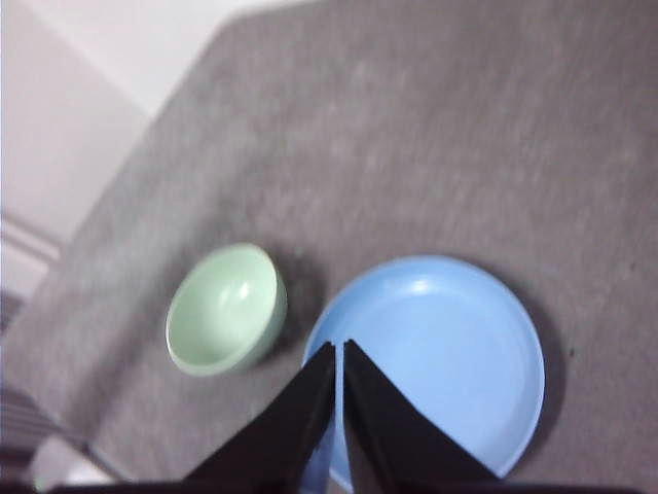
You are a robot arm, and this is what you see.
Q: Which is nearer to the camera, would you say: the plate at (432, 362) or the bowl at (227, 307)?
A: the plate
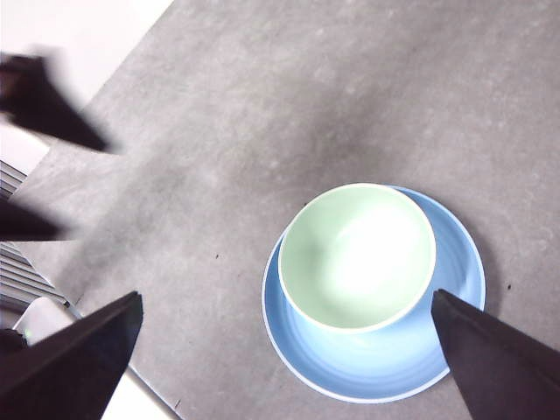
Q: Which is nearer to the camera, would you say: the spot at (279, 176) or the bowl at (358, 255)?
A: the bowl at (358, 255)
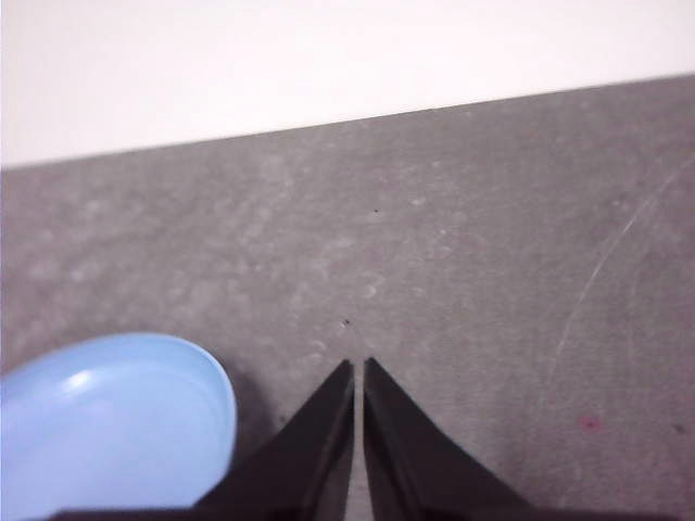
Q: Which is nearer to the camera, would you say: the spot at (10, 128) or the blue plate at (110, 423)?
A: the blue plate at (110, 423)
